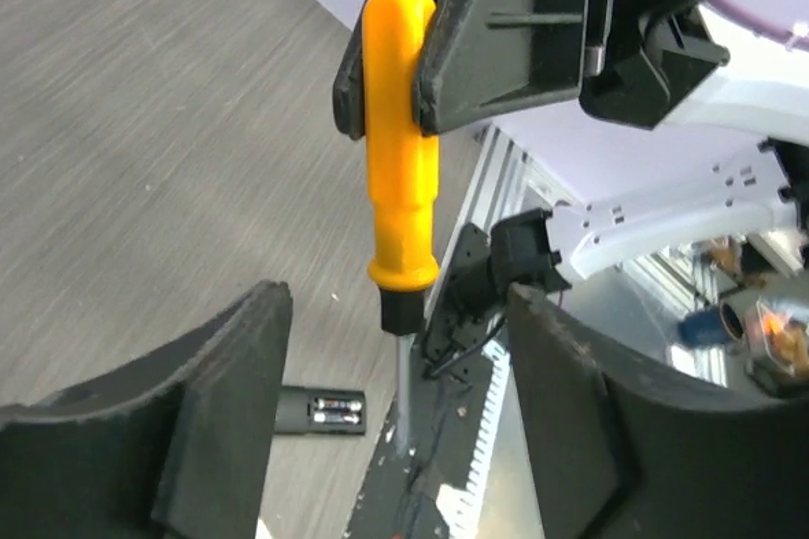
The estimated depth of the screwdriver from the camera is 5 inches.
